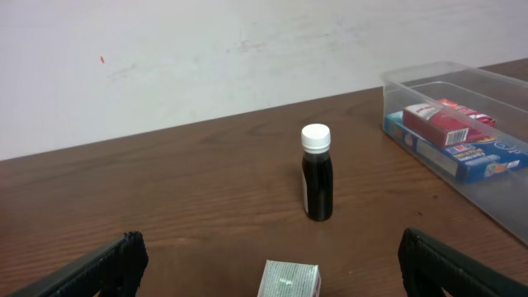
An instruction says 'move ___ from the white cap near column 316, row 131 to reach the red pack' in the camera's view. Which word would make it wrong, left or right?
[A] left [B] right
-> A
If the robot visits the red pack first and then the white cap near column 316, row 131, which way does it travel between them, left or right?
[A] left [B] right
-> A
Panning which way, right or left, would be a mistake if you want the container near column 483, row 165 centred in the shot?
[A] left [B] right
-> A
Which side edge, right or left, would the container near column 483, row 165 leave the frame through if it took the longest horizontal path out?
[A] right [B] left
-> B
